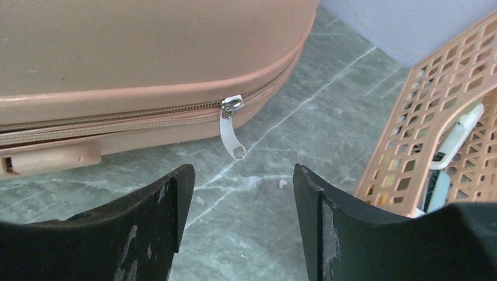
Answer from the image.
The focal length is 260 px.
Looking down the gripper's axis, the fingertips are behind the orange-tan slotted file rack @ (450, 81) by 0.13m.
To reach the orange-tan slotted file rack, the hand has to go right.
